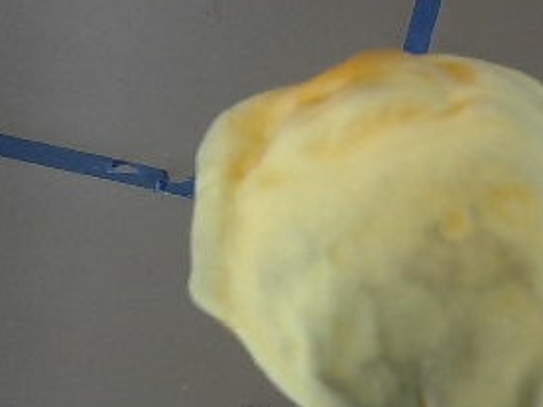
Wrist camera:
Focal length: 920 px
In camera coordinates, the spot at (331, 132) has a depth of one hundred thirty-three millimetres.
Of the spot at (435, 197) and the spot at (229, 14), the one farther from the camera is the spot at (229, 14).
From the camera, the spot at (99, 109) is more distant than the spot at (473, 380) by two hundred fifty-nine millimetres.
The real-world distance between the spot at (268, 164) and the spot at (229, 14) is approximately two hundred thirty-seven millimetres.
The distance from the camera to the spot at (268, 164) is one hundred thirty-seven millimetres.
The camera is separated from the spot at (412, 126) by one hundred twenty-nine millimetres.
